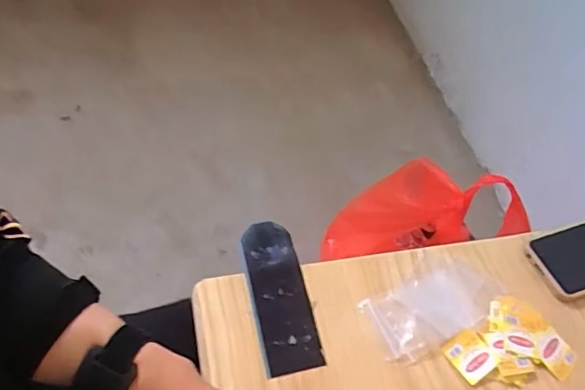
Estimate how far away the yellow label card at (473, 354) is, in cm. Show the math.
Opposite edges: (453, 338), (487, 376)
True size ~ 5.1 cm
Size in pixels = sqrt((487 - 453)**2 + (376 - 338)**2) = 51 px
Focal length ~ 500 px
Depth = focal length * true size / size in pixels = 500 * 5.1 / 51 = 50.0 cm
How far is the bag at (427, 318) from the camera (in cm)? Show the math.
Opposite edges: (382, 346), (492, 283)
True size ~ 13.2 cm
Size in pixels = sqrt((492 - 382)**2 + (346 - 283)**2) = 127 px
Depth = focal length * true size / size in pixels = 500 * 13.2 / 127 = 52.0 cm
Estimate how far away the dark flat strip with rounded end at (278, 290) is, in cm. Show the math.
Opposite edges: (261, 221), (299, 372)
True size ~ 16.2 cm
Size in pixels = sqrt((299 - 261)**2 + (372 - 221)**2) = 156 px
Depth = focal length * true size / size in pixels = 500 * 16.2 / 156 = 51.9 cm
